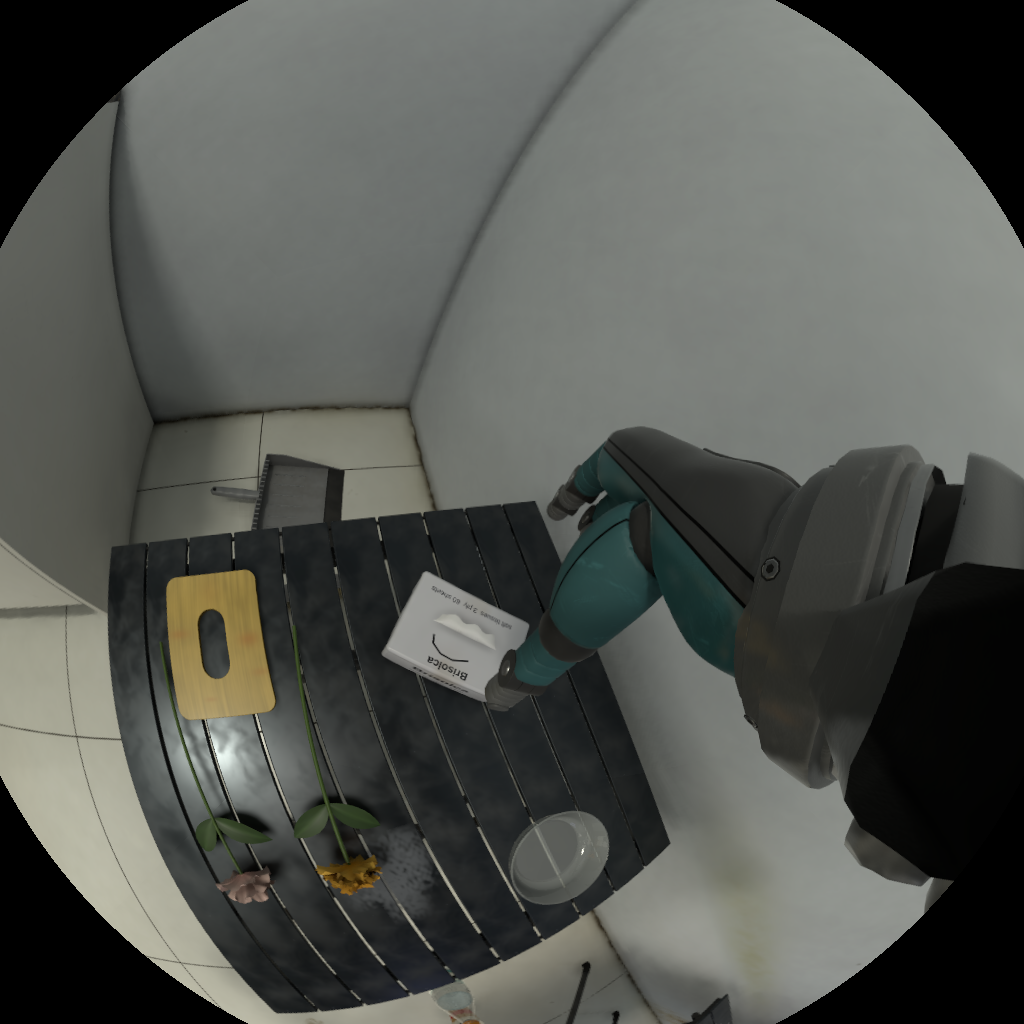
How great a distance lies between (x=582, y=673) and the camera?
390 mm

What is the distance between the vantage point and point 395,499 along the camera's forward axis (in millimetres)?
878

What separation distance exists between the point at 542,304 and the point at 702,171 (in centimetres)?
32.0

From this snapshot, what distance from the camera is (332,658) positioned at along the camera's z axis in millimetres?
280

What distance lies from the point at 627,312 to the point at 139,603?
63.1 cm

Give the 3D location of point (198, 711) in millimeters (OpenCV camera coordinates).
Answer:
(-282, 179, 183)

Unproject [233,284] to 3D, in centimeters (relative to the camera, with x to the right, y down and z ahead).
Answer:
(-60.3, -49.2, 46.1)

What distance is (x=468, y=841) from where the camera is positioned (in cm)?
23.2

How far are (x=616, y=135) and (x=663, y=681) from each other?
76.7cm

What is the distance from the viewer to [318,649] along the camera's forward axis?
0.912 ft

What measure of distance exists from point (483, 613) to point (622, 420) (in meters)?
0.268

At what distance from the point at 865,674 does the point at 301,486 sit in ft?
3.071

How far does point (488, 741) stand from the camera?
30.2 cm

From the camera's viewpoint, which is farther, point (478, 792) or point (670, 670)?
point (670, 670)

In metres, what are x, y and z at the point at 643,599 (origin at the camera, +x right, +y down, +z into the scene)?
(0.036, 0.024, 0.087)

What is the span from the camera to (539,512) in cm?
49.2

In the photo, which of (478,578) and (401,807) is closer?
(401,807)

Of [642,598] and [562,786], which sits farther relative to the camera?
[562,786]

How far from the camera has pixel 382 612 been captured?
32.7cm

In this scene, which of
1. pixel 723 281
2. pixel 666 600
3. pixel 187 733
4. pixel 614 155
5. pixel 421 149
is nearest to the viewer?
pixel 666 600

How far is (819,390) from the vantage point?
0.197 m

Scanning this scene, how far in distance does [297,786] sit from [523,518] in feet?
1.371

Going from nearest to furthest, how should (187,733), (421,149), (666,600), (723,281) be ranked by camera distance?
(666,600)
(187,733)
(723,281)
(421,149)
